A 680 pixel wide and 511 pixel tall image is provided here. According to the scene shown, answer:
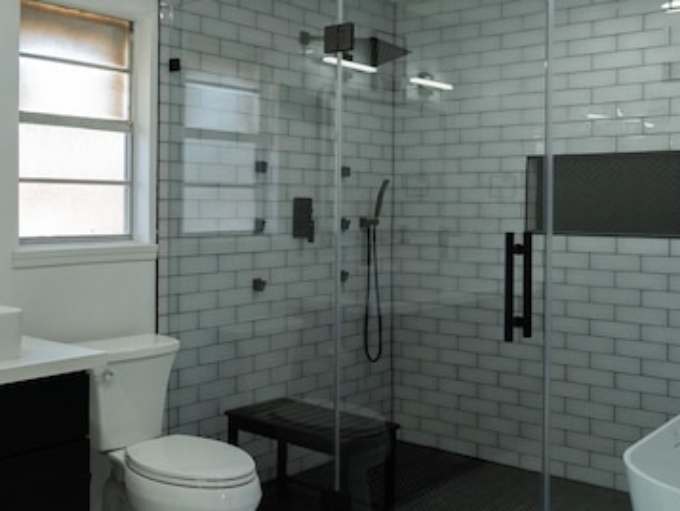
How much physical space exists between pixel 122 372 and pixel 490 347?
1.27 meters

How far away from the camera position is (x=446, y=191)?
280 cm

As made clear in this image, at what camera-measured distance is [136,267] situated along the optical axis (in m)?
3.38

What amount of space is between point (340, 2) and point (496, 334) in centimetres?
137

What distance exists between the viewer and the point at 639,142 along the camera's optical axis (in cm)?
253

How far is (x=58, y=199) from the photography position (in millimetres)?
3200

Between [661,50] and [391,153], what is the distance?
918 mm

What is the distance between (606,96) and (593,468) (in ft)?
3.79

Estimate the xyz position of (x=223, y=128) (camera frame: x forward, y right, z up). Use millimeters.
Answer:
(3425, -500, 545)

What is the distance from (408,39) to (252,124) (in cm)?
82

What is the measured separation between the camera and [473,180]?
2.74 meters

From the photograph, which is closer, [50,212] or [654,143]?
[654,143]

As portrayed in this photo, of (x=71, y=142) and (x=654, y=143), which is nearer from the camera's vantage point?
(x=654, y=143)

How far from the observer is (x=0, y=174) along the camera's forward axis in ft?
9.40

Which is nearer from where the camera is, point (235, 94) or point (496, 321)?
point (496, 321)

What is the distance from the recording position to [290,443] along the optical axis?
3.34 metres

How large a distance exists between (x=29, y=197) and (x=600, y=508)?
2.31 m

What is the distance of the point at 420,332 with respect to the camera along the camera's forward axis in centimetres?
292

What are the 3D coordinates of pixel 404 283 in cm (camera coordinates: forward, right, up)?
(296, 23, -10)

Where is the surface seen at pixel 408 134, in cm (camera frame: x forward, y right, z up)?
(287, 24, 43)

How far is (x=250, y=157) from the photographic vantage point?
11.1ft
